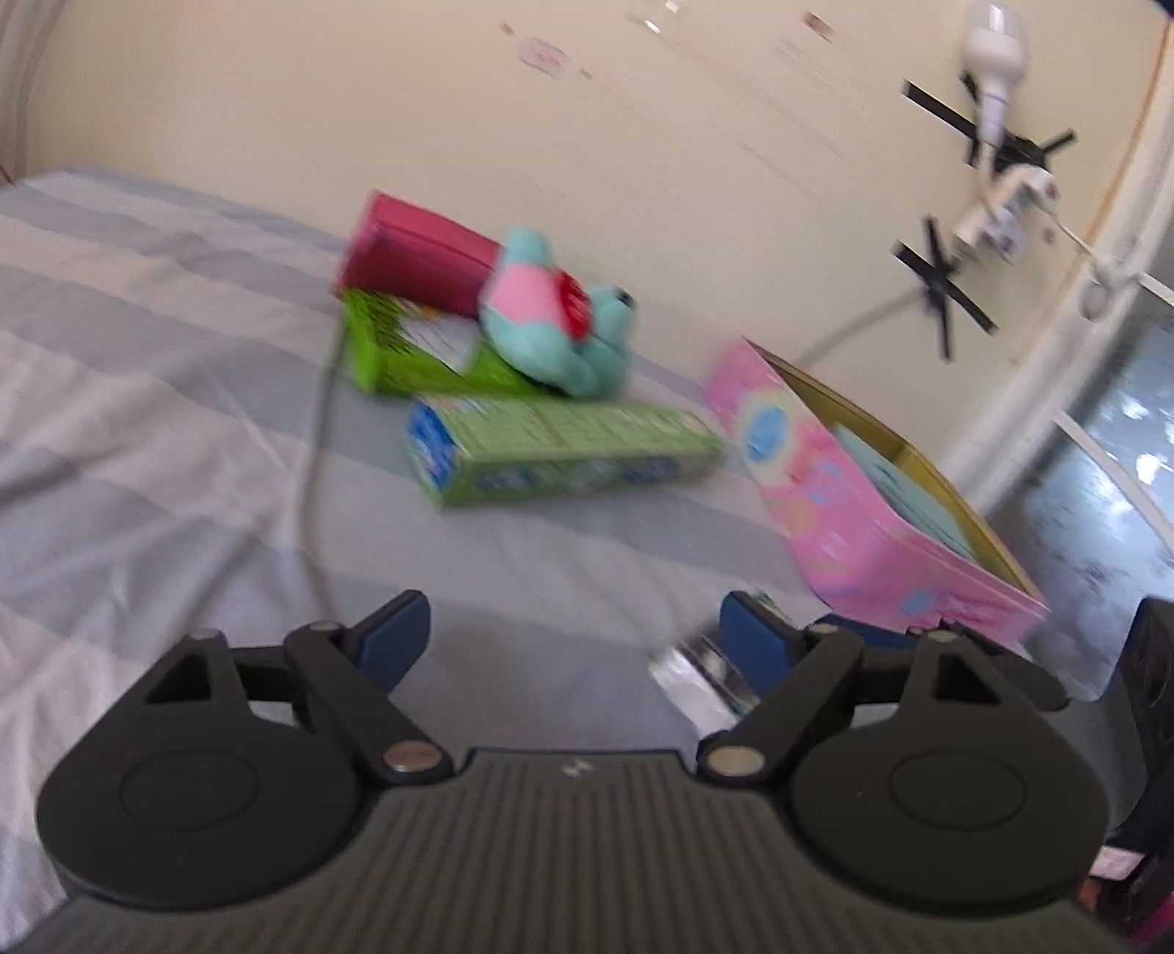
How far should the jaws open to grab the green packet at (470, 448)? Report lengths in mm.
~47 millimeters
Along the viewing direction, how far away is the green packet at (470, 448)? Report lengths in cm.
~20.5 centimeters
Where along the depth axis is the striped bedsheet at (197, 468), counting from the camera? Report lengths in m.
~0.161 meters
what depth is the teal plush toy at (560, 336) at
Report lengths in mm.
~267 millimeters
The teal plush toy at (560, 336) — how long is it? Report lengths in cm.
~9.2 centimeters
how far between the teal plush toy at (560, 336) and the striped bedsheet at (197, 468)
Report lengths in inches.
~7.0 inches
